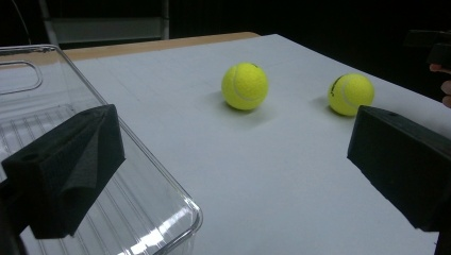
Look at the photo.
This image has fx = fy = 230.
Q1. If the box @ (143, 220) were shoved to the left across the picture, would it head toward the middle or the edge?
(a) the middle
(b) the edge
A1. b

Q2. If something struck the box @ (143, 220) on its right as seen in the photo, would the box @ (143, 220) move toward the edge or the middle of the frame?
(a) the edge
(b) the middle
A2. a

